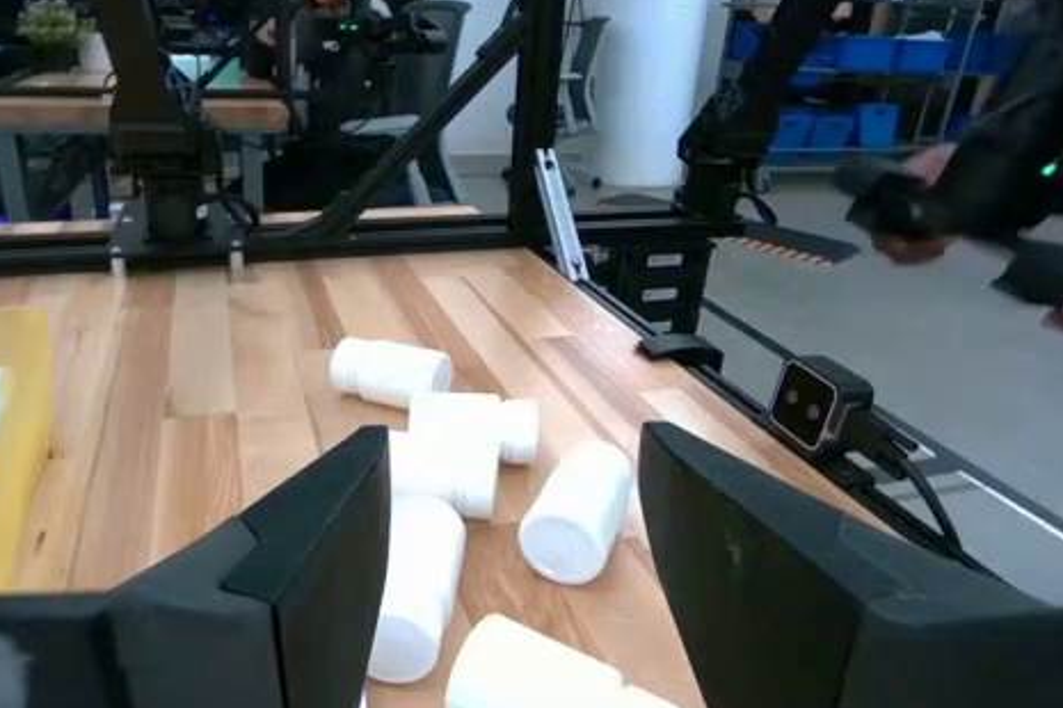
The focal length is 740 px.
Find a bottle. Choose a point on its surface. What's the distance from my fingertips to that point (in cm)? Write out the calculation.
Where the fingertips would meet: at (525, 458), depth: about 11.0 cm
Bottle: at (574, 517), depth: about 32.5 cm
Forward = object depth - fingertip depth = 32.5 - 11.0 = 21.5 cm
Right of the fingertips: about 4.2 cm
Down from the fingertips: about 6.4 cm
Straight-line distance = sqrt(forward^2 + right^2 + down^2) = sqrt(21.5^2 + 4.2^2 + 6.4^2) = 22.8 cm
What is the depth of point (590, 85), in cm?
367.0
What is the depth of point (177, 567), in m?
0.065
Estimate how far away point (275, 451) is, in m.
0.429
